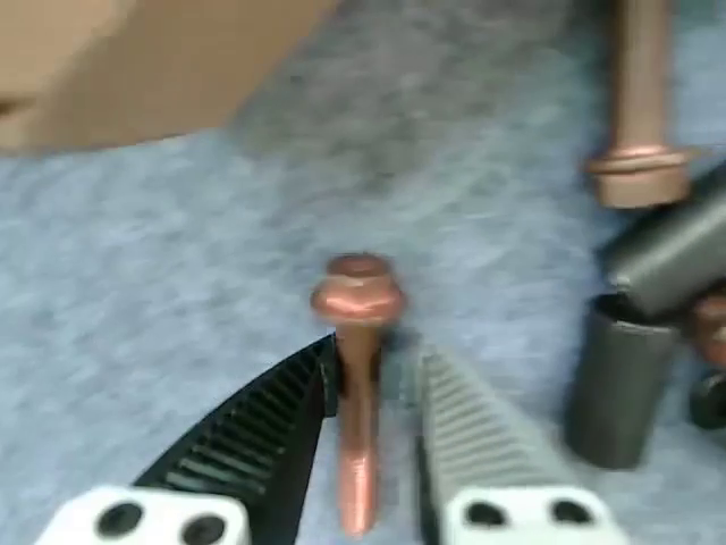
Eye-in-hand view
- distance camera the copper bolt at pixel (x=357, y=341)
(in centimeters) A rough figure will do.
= 11
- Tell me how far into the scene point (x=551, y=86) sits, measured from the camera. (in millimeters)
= 94
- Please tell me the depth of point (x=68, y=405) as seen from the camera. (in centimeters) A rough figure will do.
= 13
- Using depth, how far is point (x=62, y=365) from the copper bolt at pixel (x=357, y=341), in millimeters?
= 75
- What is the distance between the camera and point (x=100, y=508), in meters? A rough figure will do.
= 0.07
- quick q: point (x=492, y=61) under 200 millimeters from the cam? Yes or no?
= Yes.
